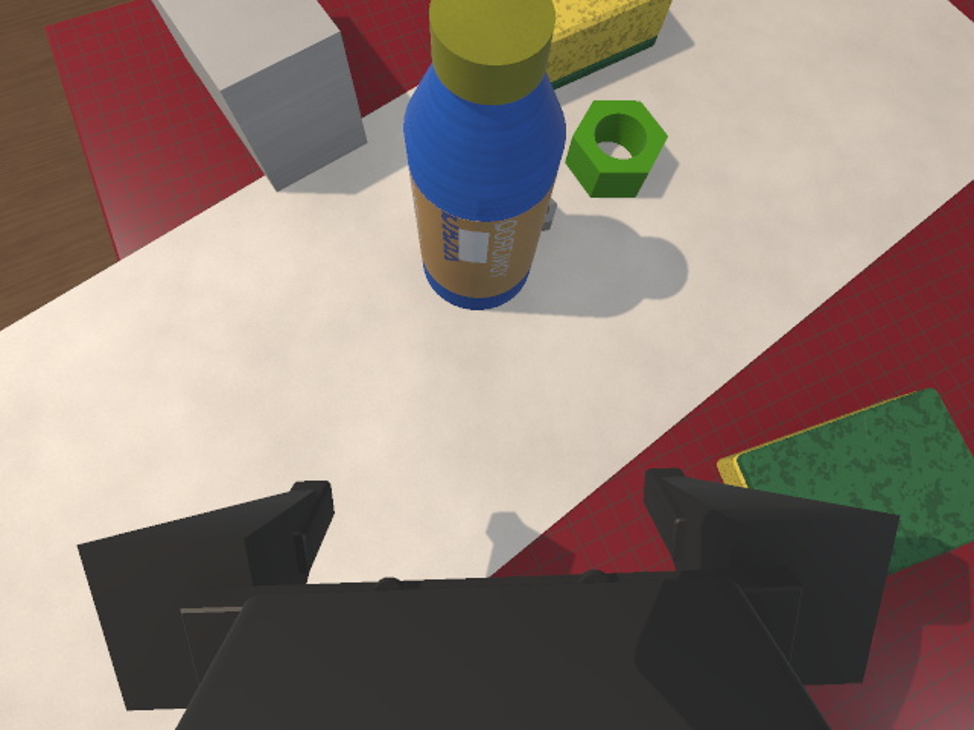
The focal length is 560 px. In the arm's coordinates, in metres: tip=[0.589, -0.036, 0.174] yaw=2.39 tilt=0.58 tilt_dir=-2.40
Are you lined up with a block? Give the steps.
Block: pixel (273, 79)
Spot straight below the gripper: (477, 502)
Error right in the picture ≈ -0.073 m
Error up in the picture ≈ 0.155 m
Picture right, in the arm's axes = (cos(yaw), sin(yaw)) = (cos(2.39), sin(2.39)) = (-0.731, 0.683)
Picture up, in the arm's axes = (-sin(yaw), cos(yaw)) = (-0.683, -0.731)
Move = error right × picture right + error up × picture up = -0.073 × (-0.731, 0.683) + 0.155 × (-0.683, -0.731) = (-0.053, -0.163) m
Goal = tip + move = (0.589, -0.036) + (-0.053, -0.163) = (0.536, -0.199) m
Distance to move = √((-0.053)² + (-0.163)²) = 0.171 m
Lined up (within 0.02 m)? 0.171 ≥ 0.02, so no
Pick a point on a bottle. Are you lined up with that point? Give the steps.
Bottle: pixel (484, 146)
Spot straight below the gripper: (477, 502)
Error right in the picture ≈ 0.002 m
Error up in the picture ≈ 0.091 m
Picture right, in the arm's axes = (cos(yaw), sin(yaw)) = (cos(2.39), sin(2.39)) = (-0.731, 0.683)
Picture up, in the arm's axes = (-sin(yaw), cos(yaw)) = (-0.683, -0.731)
Move = error right × picture right + error up × picture up = 0.002 × (-0.731, 0.683) + 0.091 × (-0.683, -0.731) = (-0.064, -0.065) m
Goal = tip + move = (0.589, -0.036) + (-0.064, -0.065) = (0.525, -0.101) m
Distance to move = √((-0.064)² + (-0.065)²) = 0.091 m
Lined up (within 0.02 m)? 0.091 ≥ 0.02, so no
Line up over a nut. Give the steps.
Nut: pixel (621, 131)
Spot straight below the gripper: (477, 502)
Error right in the picture ≈ 0.075 m
Error up in the picture ≈ 0.172 m
Picture right, in the arm's axes = (cos(yaw), sin(yaw)) = (cos(2.39), sin(2.39)) = (-0.731, 0.683)
Picture up, in the arm's axes = (-sin(yaw), cos(yaw)) = (-0.683, -0.731)
Move = error right × picture right + error up × picture up = 0.075 × (-0.731, 0.683) + 0.172 × (-0.683, -0.731) = (-0.172, -0.075) m
Goal = tip + move = (0.589, -0.036) + (-0.172, -0.075) = (0.417, -0.111) m
Distance to move = √((-0.172)² + (-0.075)²) = 0.188 m
Lined up before moving (within 0.02 m)? 0.188 ≥ 0.02, so no
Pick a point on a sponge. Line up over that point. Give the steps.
Sponge: pixel (877, 470)
Spot straight below the gripper: (477, 502)
Error right in the picture ≈ 0.156 m
Error up in the picture ≈ 0.006 m
Picture right, in the arm's axes = (cos(yaw), sin(yaw)) = (cos(2.39), sin(2.39)) = (-0.731, 0.683)
Picture up, in the arm's axes = (-sin(yaw), cos(yaw)) = (-0.683, -0.731)
Move = error right × picture right + error up × picture up = 0.156 × (-0.731, 0.683) + 0.006 × (-0.683, -0.731) = (-0.118, 0.102) m
Goal = tip + move = (0.589, -0.036) + (-0.118, 0.102) = (0.471, 0.066) m
Distance to move = √((-0.118)² + 0.102²) = 0.156 m
Lined up before moving (within 0.02 m)? 0.156 ≥ 0.02, so no
